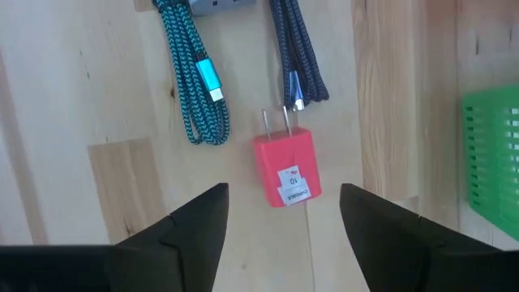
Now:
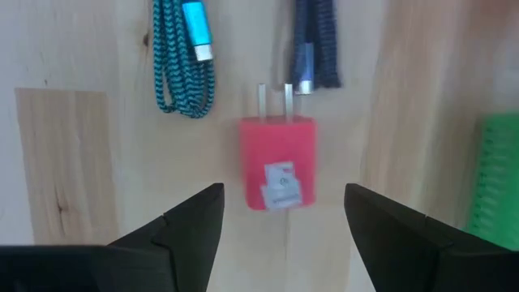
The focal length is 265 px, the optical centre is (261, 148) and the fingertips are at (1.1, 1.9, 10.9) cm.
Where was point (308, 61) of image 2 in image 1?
[296, 84]
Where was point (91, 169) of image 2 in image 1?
[146, 197]
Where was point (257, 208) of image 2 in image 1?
[277, 206]
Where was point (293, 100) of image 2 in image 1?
[292, 116]
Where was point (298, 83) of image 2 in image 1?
[293, 103]
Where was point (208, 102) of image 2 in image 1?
[226, 130]
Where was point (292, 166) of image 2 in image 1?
[297, 168]
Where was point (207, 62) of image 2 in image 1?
[220, 101]
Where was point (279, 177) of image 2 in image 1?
[289, 178]
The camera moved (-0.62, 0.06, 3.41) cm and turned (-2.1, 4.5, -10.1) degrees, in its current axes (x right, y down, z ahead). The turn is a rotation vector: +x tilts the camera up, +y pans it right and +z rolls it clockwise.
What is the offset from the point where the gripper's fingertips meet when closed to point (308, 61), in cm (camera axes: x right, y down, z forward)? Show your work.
Same point in image 1: (296, 84)
Lens distortion: small
With the camera's turn undone = (296, 84) rotated by (2.1, -4.5, 10.1) degrees = (287, 80)
Shift in x = 287 - 308 = -21 px
Pixels from centre = 287 - 261 = 26 px
Depth = (focal length * move right - pixels from centre * move ahead) / shift = (265 * (-0.62) - 26 * 3.41) / (-21) = (-164.3 - 88.66) / (-21) = -252.96 / (-21) = 12.0 cm
Right of the camera = (x - centre x) * depth / focal length = (308 - 261) * 12.0 / 265 = 2.1 cm
Down from the camera = (y - centre y) * depth / focal length = (61 - 148) * 12.0 / 265 = -3.9 cm
From the fingertips = (right, down, depth) - fingertips = (2.1, -3.9, 12.0) - (1.1, 1.9, 10.9) = (1.0, -5.8, 1.1) cm
Would closing now pinch that exact spot? no
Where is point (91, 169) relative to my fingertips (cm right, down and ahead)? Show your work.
Same point in image 1: (146, 197)
Lens distortion: small
With the camera's turn undone = (146, 197) rotated by (2.1, -4.5, 10.1) degrees = (115, 165)
Shift in x = 115 - 91 = 24 px
Pixels from centre = 115 - 261 = -146 px
Depth = (focal length * move right - pixels from centre * move ahead) / shift = (265 * (-0.62) - (-146) * 3.41) / 24 = (-164.3 - (-497.86)) / 24 = 333.56 / 24 = 13.9 cm
Right of the camera = (x - centre x) * depth / focal length = (91 - 261) * 13.9 / 265 = -8.9 cm
Down from the camera = (y - centre y) * depth / focal length = (169 - 148) * 13.9 / 265 = 1.1 cm
From the fingertips = (right, down, depth) - fingertips = (-8.9, 1.1, 13.9) - (1.1, 1.9, 10.9) = (-10.0, -0.8, 3.0) cm
Would closing now pinch that exact spot? no
